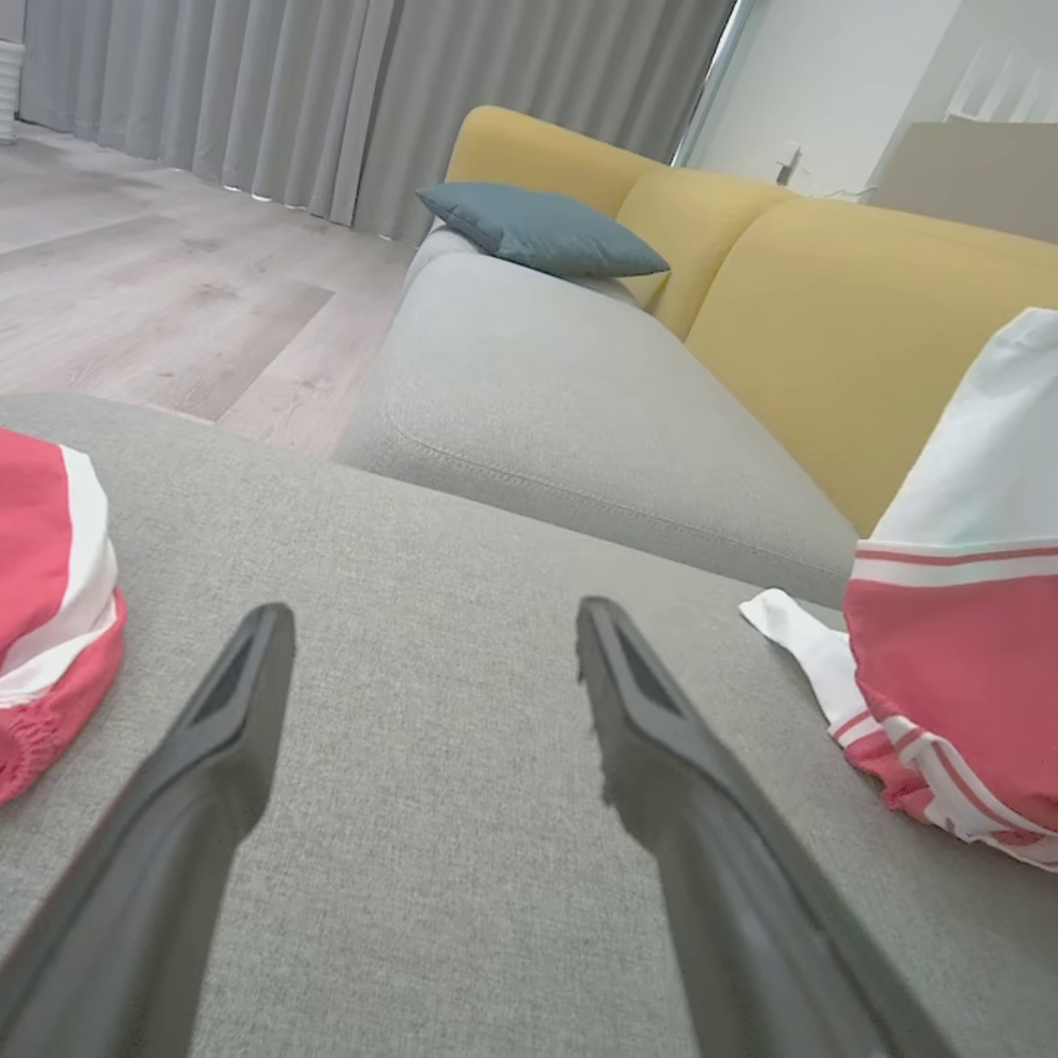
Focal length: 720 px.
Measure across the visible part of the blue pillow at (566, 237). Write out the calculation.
Physical size ≈ 64.4 cm
Endpoints: (420, 189), (666, 271)
Size in the image = sqrt((666 - 420)^2 + (271 - 189)^2) = 259 px
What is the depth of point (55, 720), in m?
0.218
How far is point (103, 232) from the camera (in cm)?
212.8
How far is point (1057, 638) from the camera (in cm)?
27.1
